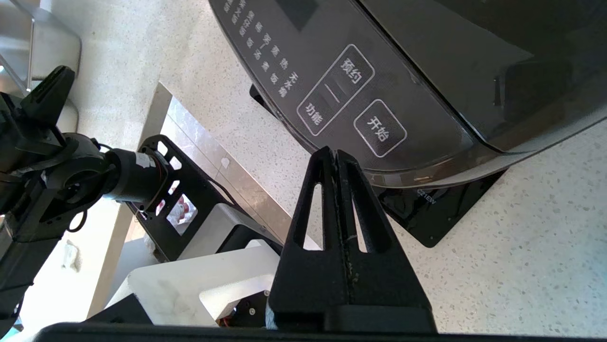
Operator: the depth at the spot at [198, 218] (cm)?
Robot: 52.1 centimetres.
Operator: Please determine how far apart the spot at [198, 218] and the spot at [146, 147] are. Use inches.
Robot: roughly 7.5 inches
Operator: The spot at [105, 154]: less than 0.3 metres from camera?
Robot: No.
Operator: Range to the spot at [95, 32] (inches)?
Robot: I'd say 27.7 inches.
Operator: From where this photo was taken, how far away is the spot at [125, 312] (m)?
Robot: Roughly 0.230 metres.
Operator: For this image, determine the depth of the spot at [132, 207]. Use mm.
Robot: The spot at [132, 207] sits about 593 millimetres away.
